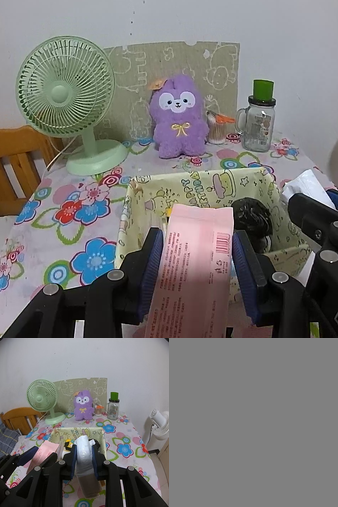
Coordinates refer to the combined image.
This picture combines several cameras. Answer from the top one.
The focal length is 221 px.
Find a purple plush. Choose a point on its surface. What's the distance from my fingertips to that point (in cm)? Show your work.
Where the fingertips would meet: pixel (195, 234), depth: about 13.1 cm
Purple plush: pixel (178, 116), depth: about 51.8 cm
Forward = object depth - fingertip depth = 51.8 - 13.1 = 38.7 cm
Right of the fingertips: about -4.1 cm
Down from the fingertips: about -18.0 cm
Total distance = sqrt(forward^2 + right^2 + down^2) = sqrt(38.7^2 + (-4.1)^2 + (-18.0)^2) = 42.9 cm
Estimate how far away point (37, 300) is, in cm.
5.4
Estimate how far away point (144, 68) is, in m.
0.544
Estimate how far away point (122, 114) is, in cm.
60.6
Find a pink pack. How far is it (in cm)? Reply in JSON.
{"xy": [193, 282], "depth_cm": 10.4}
